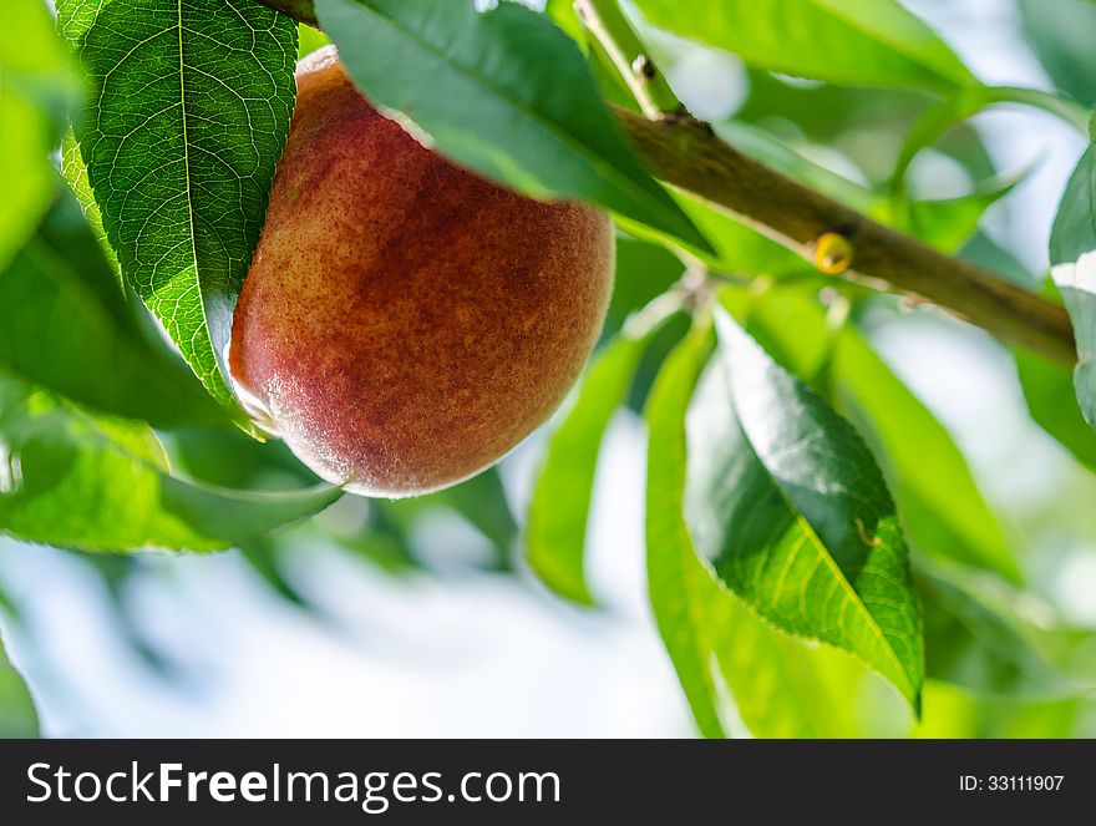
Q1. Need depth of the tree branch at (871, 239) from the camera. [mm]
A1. ~346mm

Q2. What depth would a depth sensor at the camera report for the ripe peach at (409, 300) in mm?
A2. ~301mm

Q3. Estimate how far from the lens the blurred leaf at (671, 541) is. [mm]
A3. ~408mm

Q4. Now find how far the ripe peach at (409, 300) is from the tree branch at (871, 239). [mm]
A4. ~94mm

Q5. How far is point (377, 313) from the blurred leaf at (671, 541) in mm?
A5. ~127mm

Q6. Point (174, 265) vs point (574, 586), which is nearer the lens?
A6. Point (174, 265)

